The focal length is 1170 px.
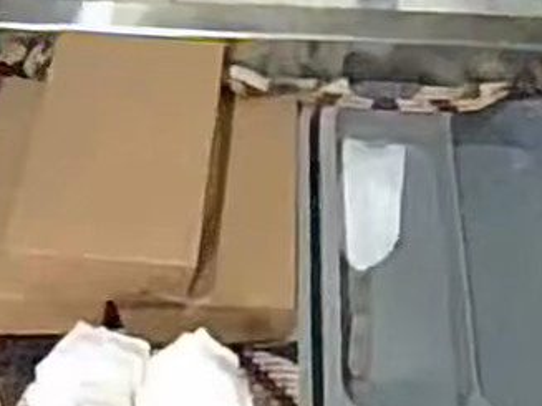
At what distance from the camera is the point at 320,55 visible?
83.6cm

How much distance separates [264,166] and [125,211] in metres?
0.11

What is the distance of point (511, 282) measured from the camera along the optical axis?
72.7cm

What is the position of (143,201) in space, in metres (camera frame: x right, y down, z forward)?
(-0.076, -0.001, 0.692)

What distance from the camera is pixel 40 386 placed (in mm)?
590

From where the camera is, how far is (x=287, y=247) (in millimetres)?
721

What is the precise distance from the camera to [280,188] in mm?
748

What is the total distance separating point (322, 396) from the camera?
25.88 inches

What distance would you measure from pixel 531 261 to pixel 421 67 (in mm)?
155

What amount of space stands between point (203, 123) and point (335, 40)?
155mm

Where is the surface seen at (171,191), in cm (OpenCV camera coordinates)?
(-5.9, -0.7, 69.5)

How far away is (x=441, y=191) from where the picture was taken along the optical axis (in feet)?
2.52

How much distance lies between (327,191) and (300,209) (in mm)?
24

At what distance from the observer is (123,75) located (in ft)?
2.37

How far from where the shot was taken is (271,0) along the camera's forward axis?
787 millimetres

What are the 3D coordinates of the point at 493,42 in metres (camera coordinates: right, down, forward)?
(0.155, -0.112, 0.810)
